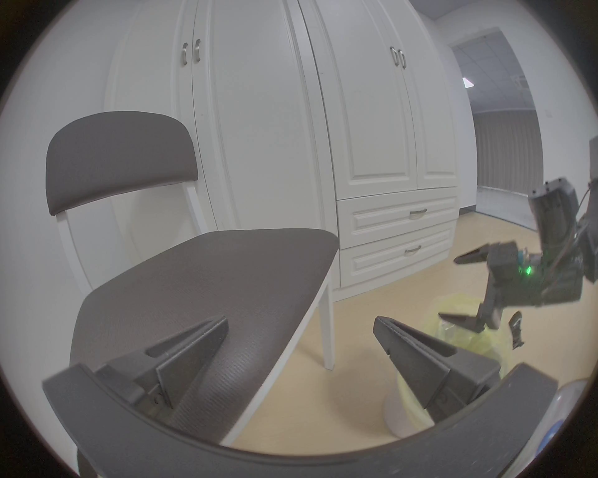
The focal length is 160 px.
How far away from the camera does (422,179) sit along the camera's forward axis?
57.4cm

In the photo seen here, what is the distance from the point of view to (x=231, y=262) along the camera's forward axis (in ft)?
0.659

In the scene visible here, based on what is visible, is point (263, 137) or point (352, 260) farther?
point (352, 260)

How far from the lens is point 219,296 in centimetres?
13.6

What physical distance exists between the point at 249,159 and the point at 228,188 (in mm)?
108

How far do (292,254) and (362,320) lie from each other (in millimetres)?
536

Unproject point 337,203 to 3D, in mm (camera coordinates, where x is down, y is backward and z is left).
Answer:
(-125, -532, -132)

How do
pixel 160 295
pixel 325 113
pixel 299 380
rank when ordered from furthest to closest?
1. pixel 325 113
2. pixel 299 380
3. pixel 160 295

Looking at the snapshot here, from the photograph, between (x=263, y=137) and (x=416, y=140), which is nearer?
(x=263, y=137)

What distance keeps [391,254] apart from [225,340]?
73.7 cm

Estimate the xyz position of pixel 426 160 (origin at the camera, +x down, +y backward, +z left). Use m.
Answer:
(-0.349, -0.551, -0.566)

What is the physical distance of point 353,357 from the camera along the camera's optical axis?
0.434 meters

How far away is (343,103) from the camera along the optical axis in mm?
425

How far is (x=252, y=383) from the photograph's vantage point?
0.238 ft

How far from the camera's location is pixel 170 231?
0.446 metres

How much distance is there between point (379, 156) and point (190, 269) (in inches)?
25.25

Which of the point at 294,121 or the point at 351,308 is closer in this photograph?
the point at 294,121

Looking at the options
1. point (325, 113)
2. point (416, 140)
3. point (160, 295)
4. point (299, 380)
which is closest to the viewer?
point (160, 295)

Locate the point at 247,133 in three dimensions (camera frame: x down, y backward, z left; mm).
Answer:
(-311, -410, 150)

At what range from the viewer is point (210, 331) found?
72 mm

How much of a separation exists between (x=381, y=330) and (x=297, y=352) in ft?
1.736

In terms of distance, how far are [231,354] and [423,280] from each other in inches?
36.42

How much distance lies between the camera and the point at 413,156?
53.3 cm
